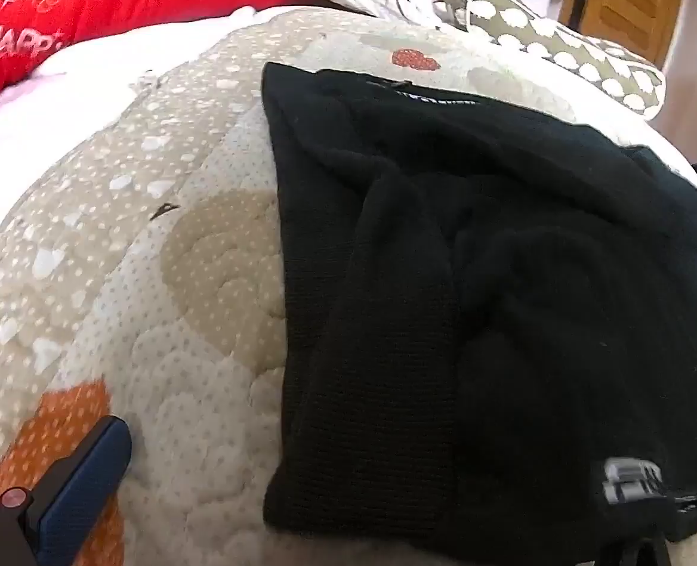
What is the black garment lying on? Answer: A patterned, quilted bed cover
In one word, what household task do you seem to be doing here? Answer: Folding
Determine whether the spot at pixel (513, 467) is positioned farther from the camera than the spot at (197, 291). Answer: no
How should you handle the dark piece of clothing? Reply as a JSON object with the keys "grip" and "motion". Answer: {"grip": "pinch the fabric at an edge or corner", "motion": "lift gently and move slowly so it doesn't bunch up"}
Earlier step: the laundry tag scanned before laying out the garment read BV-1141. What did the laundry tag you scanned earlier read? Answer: BV-1141
